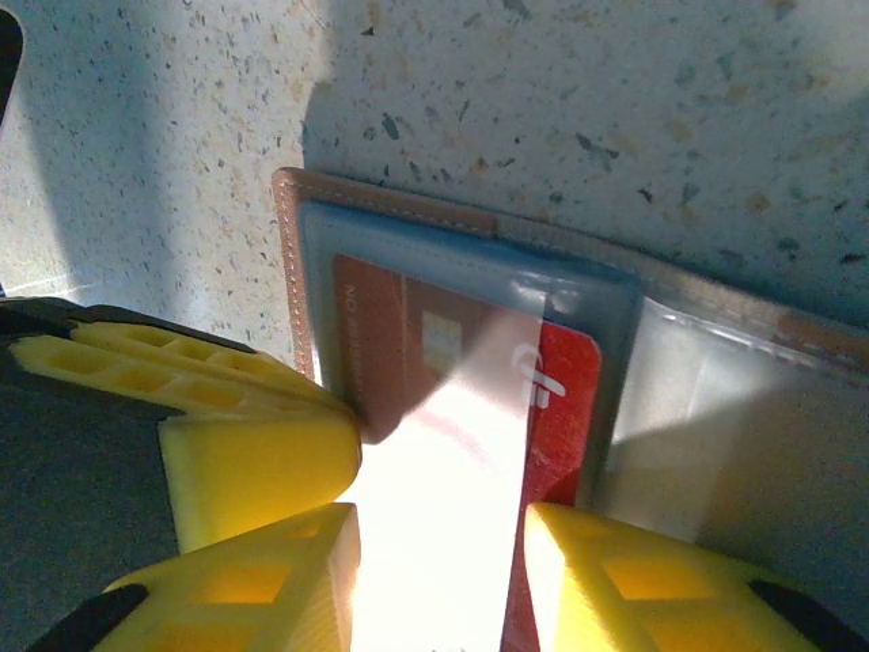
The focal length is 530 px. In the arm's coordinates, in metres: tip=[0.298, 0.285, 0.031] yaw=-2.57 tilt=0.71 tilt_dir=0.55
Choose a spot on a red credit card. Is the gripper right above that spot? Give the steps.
Red credit card: pixel (409, 356)
Going straight down, the gripper lands at: (479, 497)
Offset right in the image ≈ -0.017 m
Offset up in the image ≈ 0.024 m
Image right, in the arm's axes = (cos(yaw), sin(yaw)) = (cos(-2.57), sin(-2.57)) = (-0.841, -0.541)
Image up, in the arm's axes = (-sin(yaw), cos(yaw)) = (0.541, -0.841)
Move = offset right × image right + offset up × image up = -0.017 × (-0.841, -0.541) + 0.024 × (0.541, -0.841) = (0.027, -0.011) m
Target = tip + move = (0.298, 0.285) + (0.027, -0.011) = (0.325, 0.274) m
Length of the move = √(0.027² + (-0.011)²) = 0.029 m
Lined up (within 0.02 m)? 0.029 ≥ 0.02, so no
